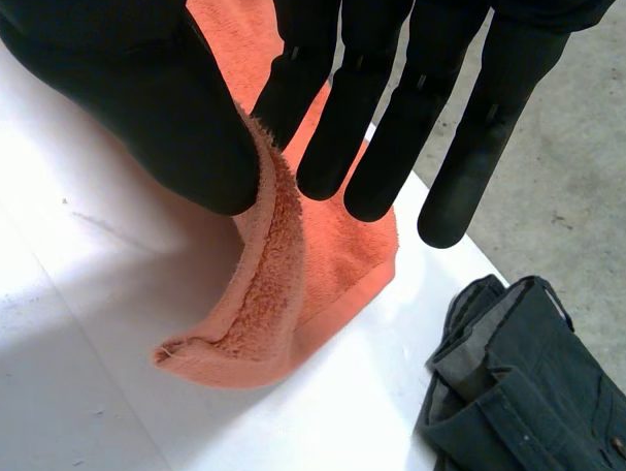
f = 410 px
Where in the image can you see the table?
93,351
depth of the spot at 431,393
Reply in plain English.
The spot at 431,393 has a depth from the camera of 10.5 in.
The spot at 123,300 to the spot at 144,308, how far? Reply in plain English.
The actual distance between the spot at 123,300 and the spot at 144,308 is close to 0.4 in.
